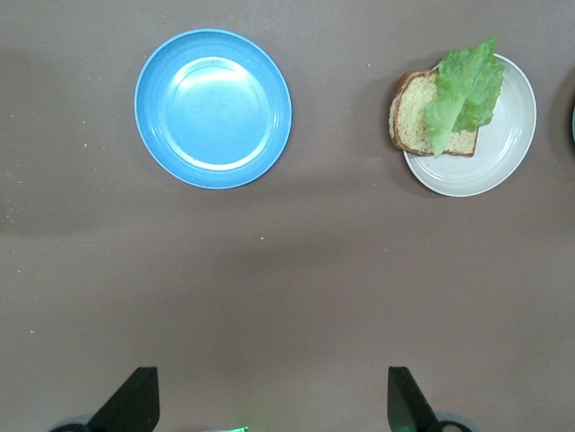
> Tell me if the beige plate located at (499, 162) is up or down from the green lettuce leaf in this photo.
down
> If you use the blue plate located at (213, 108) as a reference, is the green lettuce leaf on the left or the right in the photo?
right
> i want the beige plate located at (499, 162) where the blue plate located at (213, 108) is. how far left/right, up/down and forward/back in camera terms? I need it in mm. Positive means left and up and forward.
411, 61, -62
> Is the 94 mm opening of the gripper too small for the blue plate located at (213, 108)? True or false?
True.
